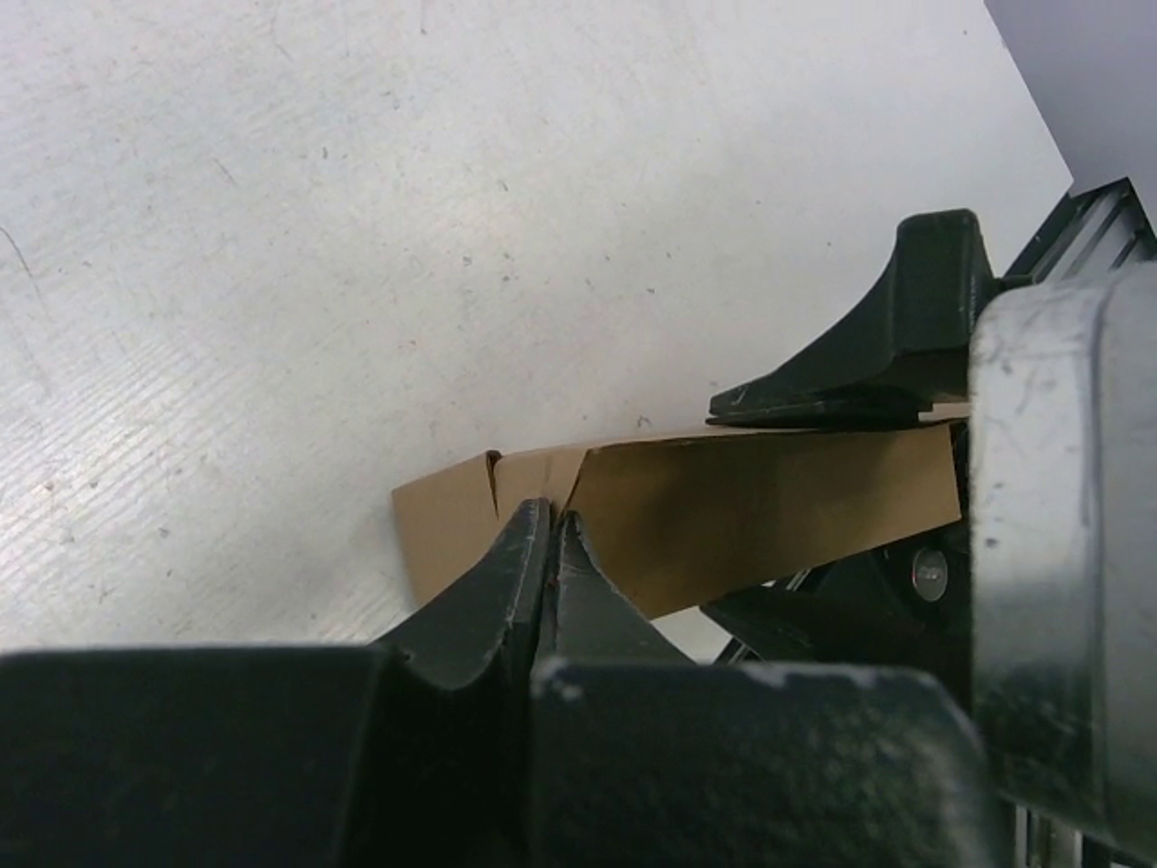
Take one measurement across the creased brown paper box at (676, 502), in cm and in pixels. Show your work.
True size ≈ 4.4 cm
Opposite edges: (669, 437), (687, 606)
Size in pixels = sqrt((687 - 669)^2 + (606 - 437)^2) = 170 px
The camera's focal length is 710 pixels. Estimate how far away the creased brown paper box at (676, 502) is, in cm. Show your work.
Depth = focal length * true size / size in pixels = 710 * 4.4 / 170 = 18.4 cm
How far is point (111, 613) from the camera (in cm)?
21.7
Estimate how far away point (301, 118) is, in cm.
25.8
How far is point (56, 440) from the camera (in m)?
0.21
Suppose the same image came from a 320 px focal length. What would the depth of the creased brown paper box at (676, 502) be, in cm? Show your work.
Depth = focal length * true size / size in pixels = 320 * 4.4 / 170 = 8.3 cm
